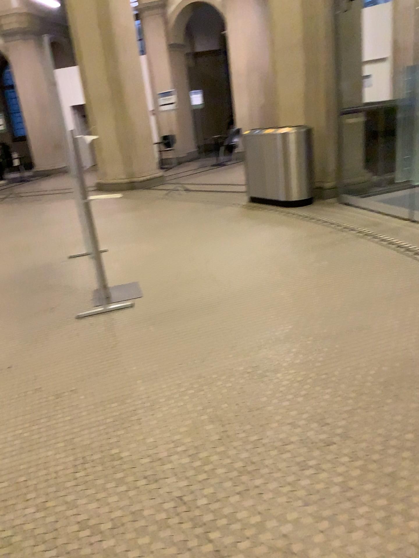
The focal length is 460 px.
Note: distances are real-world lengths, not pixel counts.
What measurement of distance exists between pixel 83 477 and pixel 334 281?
2.43 meters

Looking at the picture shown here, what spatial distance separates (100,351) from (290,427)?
1408 mm

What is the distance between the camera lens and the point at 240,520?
1637mm

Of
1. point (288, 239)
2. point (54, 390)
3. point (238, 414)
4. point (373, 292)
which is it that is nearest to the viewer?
point (238, 414)

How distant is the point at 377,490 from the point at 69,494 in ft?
3.87

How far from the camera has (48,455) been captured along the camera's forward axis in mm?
2080

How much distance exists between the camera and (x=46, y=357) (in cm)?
296

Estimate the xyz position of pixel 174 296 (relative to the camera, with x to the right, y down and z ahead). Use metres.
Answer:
(-0.27, 0.19, 3.72)

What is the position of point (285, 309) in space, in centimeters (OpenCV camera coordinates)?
(54, 26, 326)

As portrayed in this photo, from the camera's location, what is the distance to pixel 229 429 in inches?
82.8

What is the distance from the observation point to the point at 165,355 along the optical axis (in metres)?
2.83

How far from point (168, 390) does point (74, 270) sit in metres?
2.60

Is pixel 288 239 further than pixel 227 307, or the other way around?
pixel 288 239

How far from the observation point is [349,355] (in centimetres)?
259

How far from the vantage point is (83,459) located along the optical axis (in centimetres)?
202

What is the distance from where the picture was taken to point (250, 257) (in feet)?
14.6

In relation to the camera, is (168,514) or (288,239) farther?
(288,239)

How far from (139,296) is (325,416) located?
205cm

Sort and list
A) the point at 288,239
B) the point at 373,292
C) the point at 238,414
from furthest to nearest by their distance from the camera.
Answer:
the point at 288,239
the point at 373,292
the point at 238,414

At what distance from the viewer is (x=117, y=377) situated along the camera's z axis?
2652mm

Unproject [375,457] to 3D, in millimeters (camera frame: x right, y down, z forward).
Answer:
(662, 735, 1839)

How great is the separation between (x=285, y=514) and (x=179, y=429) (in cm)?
67
